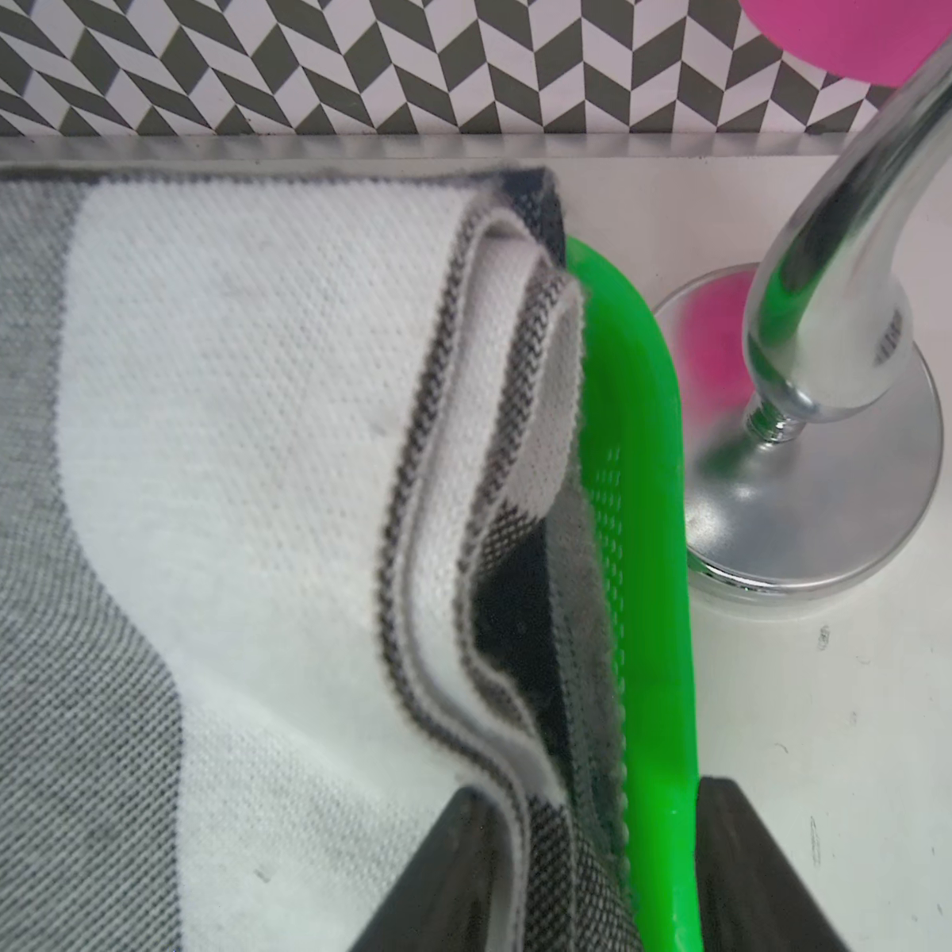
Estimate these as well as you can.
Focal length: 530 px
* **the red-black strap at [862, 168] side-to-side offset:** not in view
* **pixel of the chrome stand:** [825, 461]
